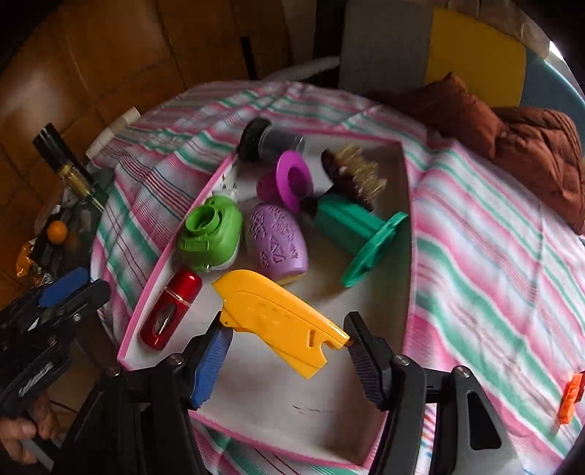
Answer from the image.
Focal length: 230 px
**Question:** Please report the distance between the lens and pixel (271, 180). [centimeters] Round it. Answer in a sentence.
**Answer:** The camera is separated from pixel (271, 180) by 19 cm.

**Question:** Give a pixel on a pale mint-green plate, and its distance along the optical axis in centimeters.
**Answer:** I'd need a view that shows the pale mint-green plate, and this one doesn't.

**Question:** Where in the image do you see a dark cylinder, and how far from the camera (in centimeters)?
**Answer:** (269, 140), 22 cm

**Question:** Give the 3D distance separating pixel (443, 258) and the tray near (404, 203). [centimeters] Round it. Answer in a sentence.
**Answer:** Pixel (443, 258) and the tray near (404, 203) sit about 6 cm from each other.

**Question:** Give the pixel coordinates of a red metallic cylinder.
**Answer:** (170, 308)

